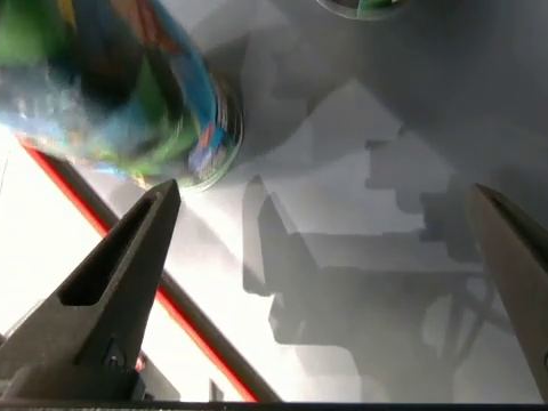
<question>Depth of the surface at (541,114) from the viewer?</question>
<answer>About 7.7 inches</answer>
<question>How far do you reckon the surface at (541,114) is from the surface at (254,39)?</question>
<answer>About 6.6 inches</answer>
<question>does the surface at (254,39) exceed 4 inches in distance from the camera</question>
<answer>Yes</answer>
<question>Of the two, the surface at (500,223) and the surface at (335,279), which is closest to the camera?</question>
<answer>The surface at (500,223)</answer>
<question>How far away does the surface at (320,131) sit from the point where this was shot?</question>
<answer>About 8.1 inches</answer>
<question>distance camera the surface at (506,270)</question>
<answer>About 3.9 inches</answer>
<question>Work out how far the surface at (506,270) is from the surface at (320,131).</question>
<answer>About 5.0 inches</answer>
